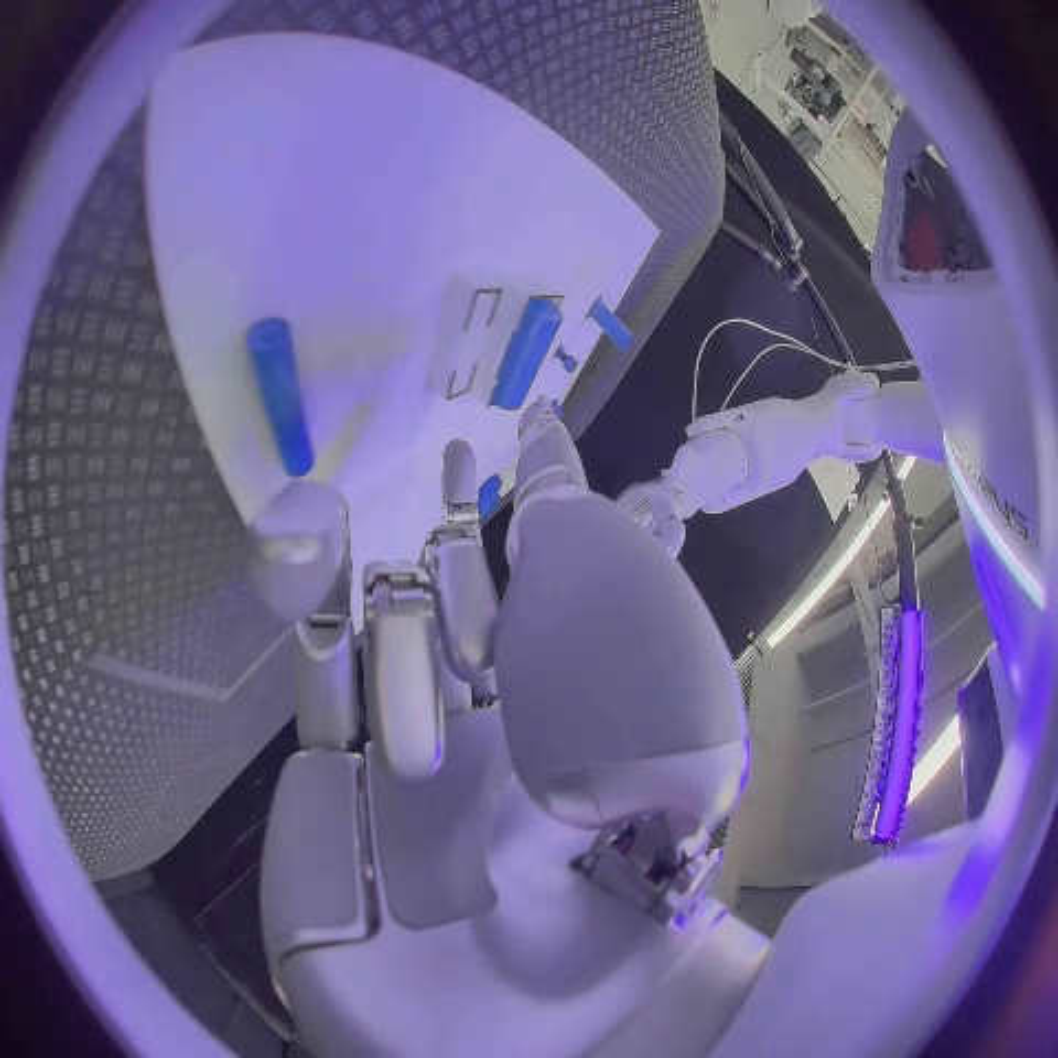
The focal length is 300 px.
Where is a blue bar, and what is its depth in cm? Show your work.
Location: (523, 358)
Edge pixels: (500, 406), (550, 300)
Apparent span = sqrt((550 - 500)^2 + (406 - 300)^2) = 117 px
Physical span ≈ 6.4 cm
Distance = focal length * physical span / apparent span = 300 * 6.4 / 117 = 16.4 cm
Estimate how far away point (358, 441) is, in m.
0.14
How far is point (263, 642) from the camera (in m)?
0.17
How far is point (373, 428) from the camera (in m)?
0.14
